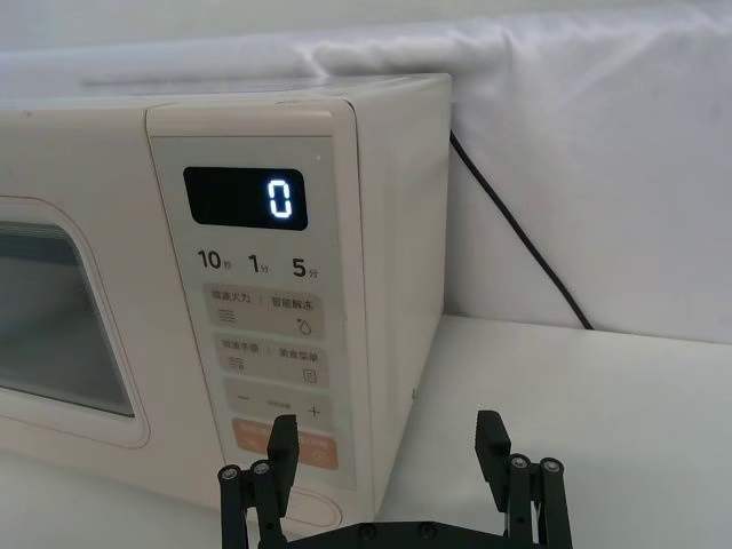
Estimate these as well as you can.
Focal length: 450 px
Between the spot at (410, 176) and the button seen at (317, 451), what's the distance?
16 cm
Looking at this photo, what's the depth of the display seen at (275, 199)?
17 cm
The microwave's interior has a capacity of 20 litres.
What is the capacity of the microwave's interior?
The microwave's interior has a capacity of 20 litres.
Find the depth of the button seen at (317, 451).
22 cm
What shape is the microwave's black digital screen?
A rectangle with rounded corners
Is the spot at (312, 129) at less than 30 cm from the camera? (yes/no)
Yes
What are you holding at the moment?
Nothing
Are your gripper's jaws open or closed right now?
My gripper is open.
